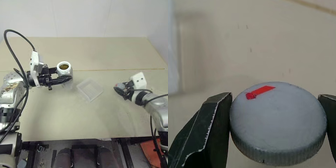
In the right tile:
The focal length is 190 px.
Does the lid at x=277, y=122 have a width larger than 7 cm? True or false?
False.
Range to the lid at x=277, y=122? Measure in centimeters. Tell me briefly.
The camera is separated from the lid at x=277, y=122 by 8.3 cm.
